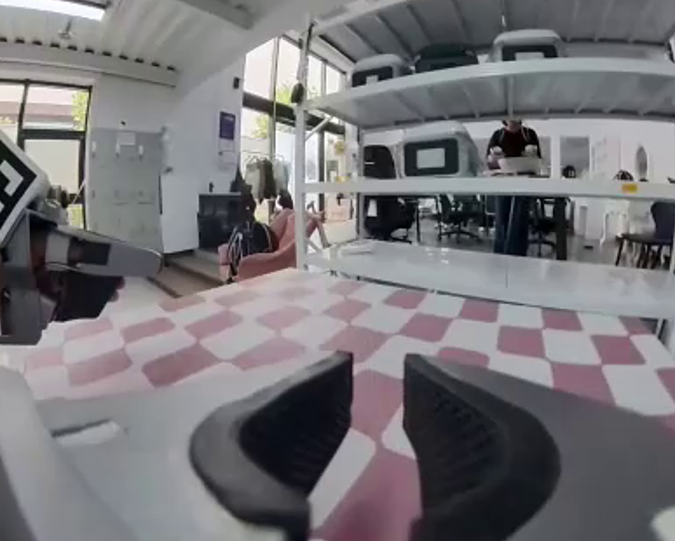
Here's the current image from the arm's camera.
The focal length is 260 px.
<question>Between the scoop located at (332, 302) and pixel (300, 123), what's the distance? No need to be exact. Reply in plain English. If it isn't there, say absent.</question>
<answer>absent</answer>
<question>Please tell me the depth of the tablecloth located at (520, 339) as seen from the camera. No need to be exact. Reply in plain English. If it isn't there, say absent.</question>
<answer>Estimated at 0.31 m.</answer>
